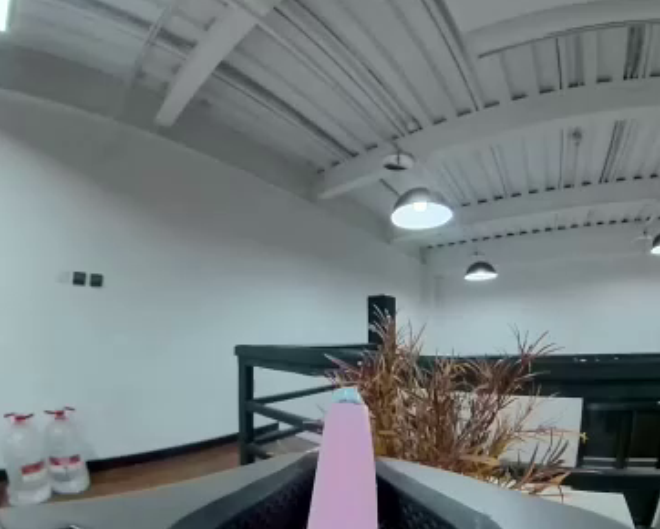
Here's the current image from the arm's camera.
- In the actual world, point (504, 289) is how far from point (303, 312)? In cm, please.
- 388.4 centimeters.
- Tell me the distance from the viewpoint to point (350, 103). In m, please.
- 2.477 meters.
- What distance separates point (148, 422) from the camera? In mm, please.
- 2065 millimeters.
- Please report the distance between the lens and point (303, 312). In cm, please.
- 342.4 centimeters.
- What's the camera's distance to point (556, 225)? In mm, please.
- 4159 millimeters.
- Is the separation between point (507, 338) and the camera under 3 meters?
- No.
